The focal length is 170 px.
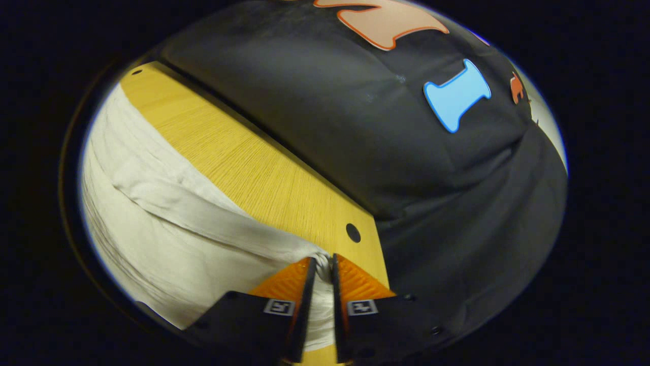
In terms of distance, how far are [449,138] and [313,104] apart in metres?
0.342

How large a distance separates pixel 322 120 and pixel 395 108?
0.476 feet

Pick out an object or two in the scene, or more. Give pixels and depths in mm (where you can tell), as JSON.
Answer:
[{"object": "trousers", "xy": [152, 234]}, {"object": "black wall", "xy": [406, 162], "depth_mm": 360}, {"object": "table", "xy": [254, 167], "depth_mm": 256}]

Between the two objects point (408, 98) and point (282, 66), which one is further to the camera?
point (408, 98)

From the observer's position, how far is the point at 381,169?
1.230 feet

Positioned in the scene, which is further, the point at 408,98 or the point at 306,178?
the point at 306,178

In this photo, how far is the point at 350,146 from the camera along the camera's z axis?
327mm

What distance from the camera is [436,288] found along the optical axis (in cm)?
42.2

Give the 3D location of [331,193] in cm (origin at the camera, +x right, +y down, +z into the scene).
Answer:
(1.4, 1.9, 41.8)

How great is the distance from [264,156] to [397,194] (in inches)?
15.23

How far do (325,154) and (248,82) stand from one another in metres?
0.241

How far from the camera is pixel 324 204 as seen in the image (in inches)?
14.06

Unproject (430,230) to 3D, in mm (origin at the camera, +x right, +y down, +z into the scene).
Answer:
(467, 221, 594)

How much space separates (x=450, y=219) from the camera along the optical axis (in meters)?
0.550

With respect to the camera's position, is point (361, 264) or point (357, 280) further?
point (361, 264)

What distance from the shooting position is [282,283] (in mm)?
83

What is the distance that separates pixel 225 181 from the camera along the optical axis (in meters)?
0.193

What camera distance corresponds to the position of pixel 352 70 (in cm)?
20.4
